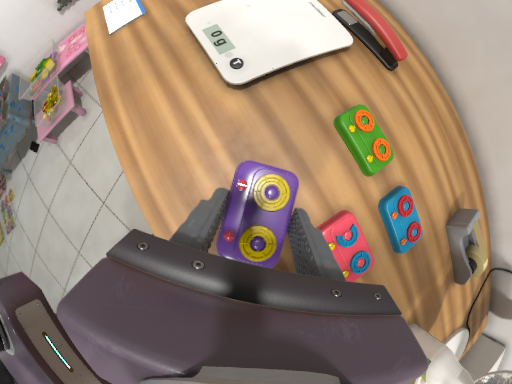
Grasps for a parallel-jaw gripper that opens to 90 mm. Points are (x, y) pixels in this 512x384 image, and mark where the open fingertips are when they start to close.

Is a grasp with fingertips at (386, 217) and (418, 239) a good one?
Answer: No

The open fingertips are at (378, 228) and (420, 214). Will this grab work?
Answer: Yes

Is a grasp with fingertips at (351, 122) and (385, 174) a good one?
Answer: No

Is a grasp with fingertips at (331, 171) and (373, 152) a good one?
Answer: No

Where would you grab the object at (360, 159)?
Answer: [[341, 154], [382, 126]]

